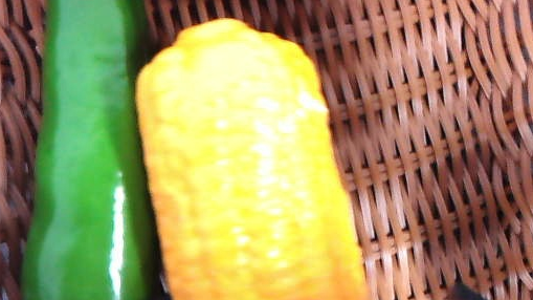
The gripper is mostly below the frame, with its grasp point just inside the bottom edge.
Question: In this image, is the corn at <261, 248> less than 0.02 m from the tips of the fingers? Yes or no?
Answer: No.

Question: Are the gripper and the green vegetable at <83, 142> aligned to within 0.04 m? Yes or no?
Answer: No.

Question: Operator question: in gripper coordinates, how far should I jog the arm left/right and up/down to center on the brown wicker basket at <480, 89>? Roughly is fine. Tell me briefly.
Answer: Move 0.05 m to the right and 0.05 m up.

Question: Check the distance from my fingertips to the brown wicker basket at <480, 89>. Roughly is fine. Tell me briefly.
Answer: About 0.08 m.

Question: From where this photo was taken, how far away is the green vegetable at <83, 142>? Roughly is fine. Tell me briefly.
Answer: Depth: 0.11 m.

